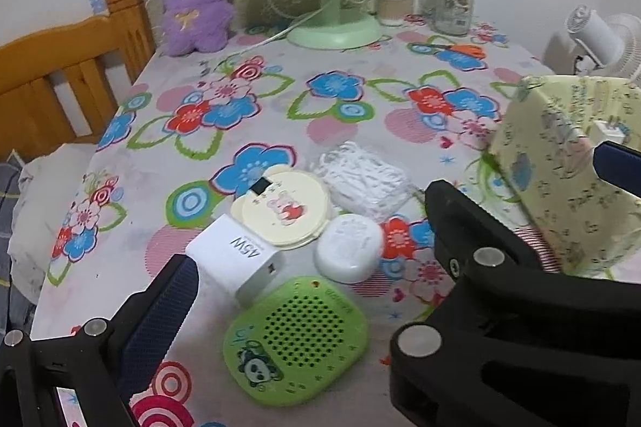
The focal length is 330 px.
Prompt: From the wrist camera view, can you tell which is longer in reality, the white oval case located at (349, 247) or the green speaker?
Response: the green speaker

Prompt: As seen in the frame, should the round cream compact be carried up or down to reach the green speaker?
Response: down

Prompt: Compared to the green speaker, which way vertically is the white oval case located at (349, 247) in the image, down or up?
Response: up

